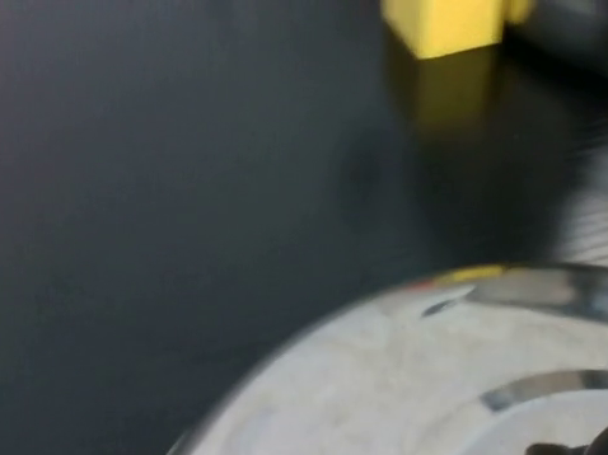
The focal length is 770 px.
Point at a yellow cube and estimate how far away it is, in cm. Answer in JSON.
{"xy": [435, 28], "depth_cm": 33.8}
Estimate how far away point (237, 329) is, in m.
0.230
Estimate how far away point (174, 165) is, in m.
0.281
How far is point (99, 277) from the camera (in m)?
0.241
